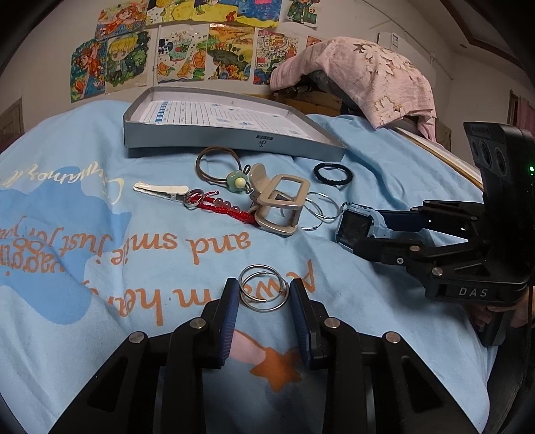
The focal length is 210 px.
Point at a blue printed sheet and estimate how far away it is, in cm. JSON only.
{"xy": [99, 261], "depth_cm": 9.9}
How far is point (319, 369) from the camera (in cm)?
6.7
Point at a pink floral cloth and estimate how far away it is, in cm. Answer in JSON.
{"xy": [381, 80], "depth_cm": 39.6}
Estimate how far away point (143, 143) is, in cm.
19.4
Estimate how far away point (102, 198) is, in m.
0.142
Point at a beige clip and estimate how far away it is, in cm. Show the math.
Position in the image: (266, 196)
Edges: (251, 193), (301, 209)
Size in pixels = sqrt((301 - 251)^2 + (209 - 193)^2) = 52 px
Actual size: about 4.2 cm
Distance = focal length * actual size / size in pixels = 210 * 4.2 / 52 = 17.0 cm
